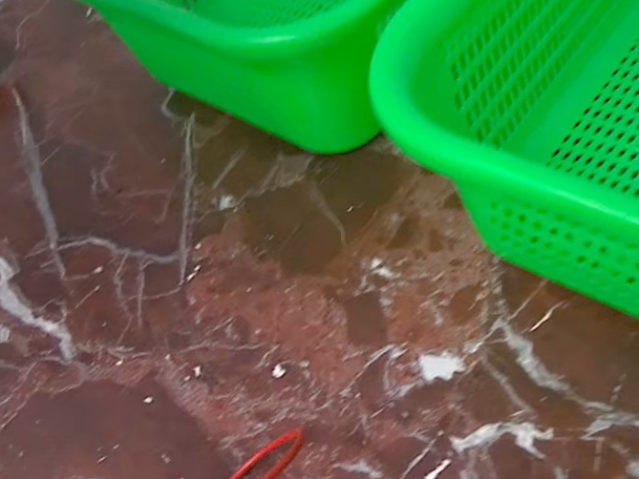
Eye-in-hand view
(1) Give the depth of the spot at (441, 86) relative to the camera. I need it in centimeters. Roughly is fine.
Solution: It's 30 cm away.
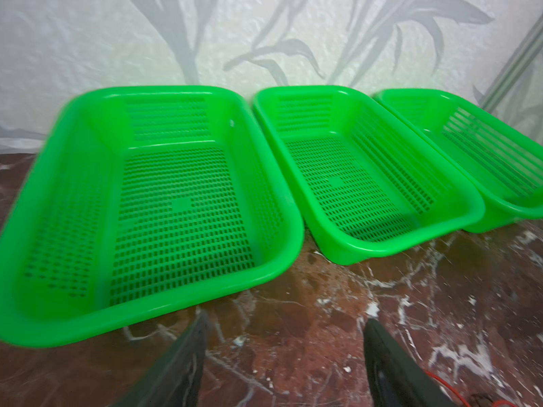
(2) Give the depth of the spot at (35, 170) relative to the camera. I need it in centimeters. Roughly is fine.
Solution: It's 26 cm away.
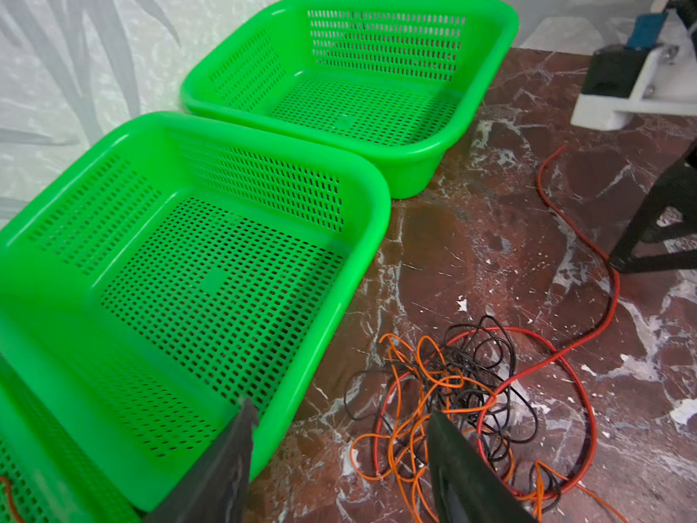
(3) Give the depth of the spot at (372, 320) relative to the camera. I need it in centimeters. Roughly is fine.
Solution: It's 28 cm away.
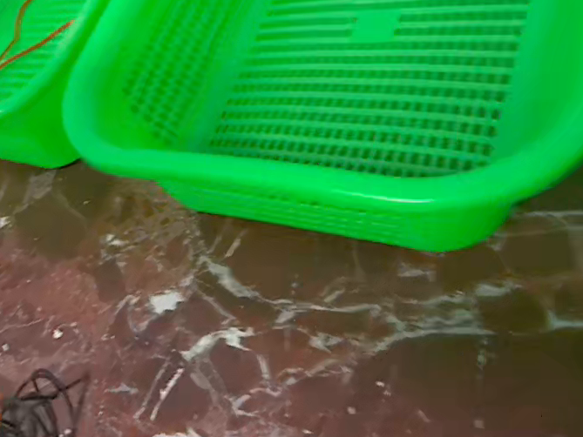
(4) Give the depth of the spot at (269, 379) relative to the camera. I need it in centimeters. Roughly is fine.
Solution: It's 32 cm away.
